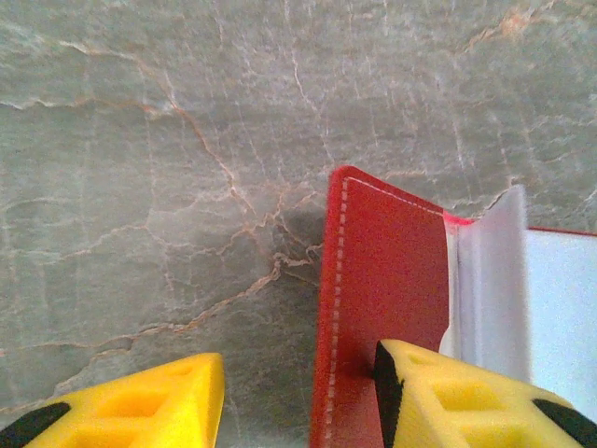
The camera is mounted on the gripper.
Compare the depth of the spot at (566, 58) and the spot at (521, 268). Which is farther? the spot at (566, 58)
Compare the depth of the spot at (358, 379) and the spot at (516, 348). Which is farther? the spot at (516, 348)
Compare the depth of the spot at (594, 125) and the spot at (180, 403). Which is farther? the spot at (594, 125)
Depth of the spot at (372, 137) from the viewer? about 14.4 centimetres
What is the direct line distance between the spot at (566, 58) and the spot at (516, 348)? about 13.6 centimetres
